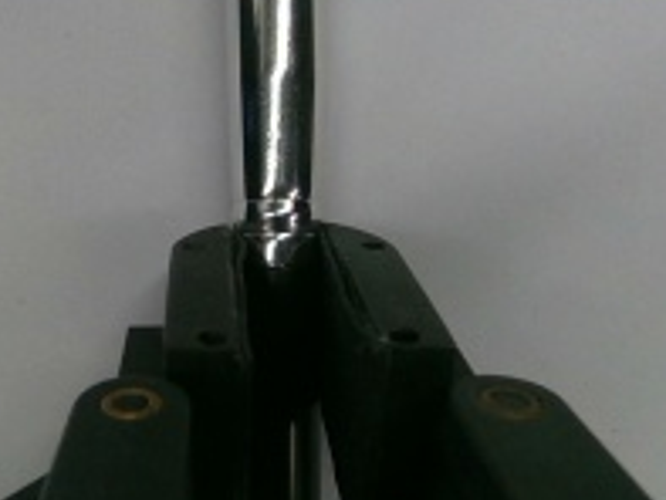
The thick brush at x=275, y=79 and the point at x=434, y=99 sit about 3 centimeters from each other.
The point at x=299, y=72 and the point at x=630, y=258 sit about 6 centimeters from each other.
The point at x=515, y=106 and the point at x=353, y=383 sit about 6 centimeters from each other.
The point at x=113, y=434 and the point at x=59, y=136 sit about 6 centimeters from each other.
